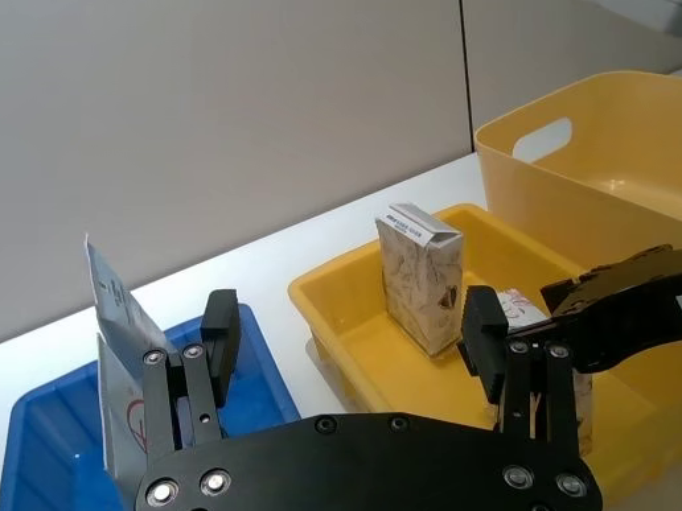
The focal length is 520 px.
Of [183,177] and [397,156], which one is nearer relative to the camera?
[183,177]

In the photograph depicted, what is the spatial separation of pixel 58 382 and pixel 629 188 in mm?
578

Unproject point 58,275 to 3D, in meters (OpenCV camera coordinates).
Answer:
(-0.300, 0.021, 0.545)

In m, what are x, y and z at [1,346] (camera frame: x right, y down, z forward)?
(-0.353, 0.095, 0.534)

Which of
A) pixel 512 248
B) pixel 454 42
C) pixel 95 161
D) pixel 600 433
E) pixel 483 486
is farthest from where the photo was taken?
pixel 454 42

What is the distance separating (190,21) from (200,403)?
448 mm

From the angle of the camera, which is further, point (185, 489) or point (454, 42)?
point (454, 42)

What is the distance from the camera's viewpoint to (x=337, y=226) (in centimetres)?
63.6

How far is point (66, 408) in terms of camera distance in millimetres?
397

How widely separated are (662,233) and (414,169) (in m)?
0.401

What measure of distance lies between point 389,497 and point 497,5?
2.177ft

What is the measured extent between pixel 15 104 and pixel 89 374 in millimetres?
253

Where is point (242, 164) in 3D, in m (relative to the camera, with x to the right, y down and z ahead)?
(-0.112, -0.103, 0.586)

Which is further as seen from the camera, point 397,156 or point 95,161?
point 397,156

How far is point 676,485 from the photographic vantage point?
1.078 feet

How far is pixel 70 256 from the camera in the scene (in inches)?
21.35

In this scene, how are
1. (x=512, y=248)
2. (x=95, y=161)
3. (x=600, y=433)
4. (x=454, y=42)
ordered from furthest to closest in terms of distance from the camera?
(x=454, y=42)
(x=95, y=161)
(x=512, y=248)
(x=600, y=433)

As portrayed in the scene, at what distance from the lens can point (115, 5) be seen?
0.453 meters

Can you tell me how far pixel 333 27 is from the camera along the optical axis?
0.555 metres

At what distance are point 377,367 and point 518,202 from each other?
188 mm

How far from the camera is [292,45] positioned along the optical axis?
545mm

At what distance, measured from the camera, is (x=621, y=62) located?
0.784m

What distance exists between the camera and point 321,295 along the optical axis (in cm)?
43.4
